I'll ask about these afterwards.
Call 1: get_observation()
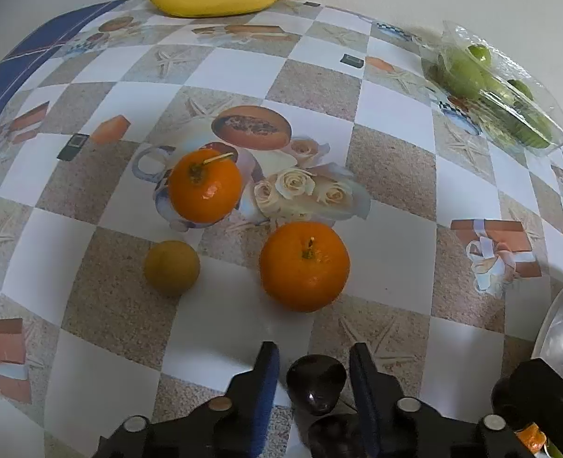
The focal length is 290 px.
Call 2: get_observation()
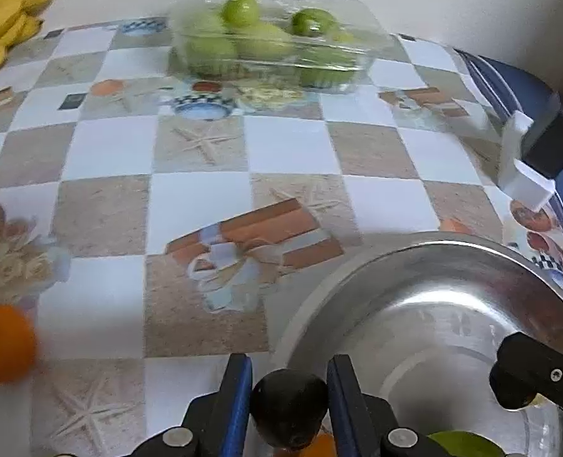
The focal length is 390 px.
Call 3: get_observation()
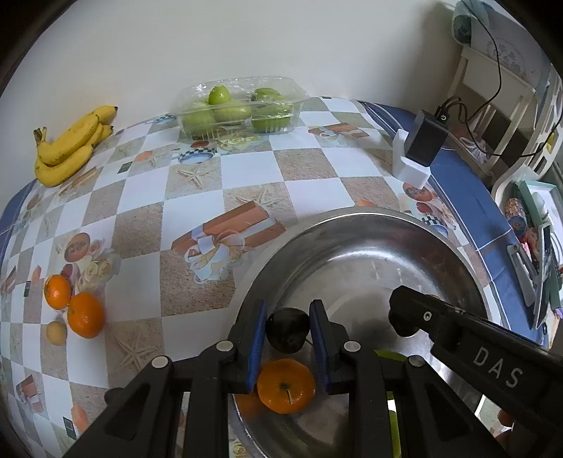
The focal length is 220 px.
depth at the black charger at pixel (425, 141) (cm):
20
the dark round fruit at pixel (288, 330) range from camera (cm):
11
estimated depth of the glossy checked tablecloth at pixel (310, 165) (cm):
25
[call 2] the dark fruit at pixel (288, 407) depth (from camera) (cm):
10
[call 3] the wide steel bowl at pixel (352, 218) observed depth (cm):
17
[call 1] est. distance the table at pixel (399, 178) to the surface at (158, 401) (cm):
19
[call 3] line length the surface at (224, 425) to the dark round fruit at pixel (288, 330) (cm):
7
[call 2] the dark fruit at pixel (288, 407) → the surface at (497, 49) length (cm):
58
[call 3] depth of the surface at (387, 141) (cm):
30
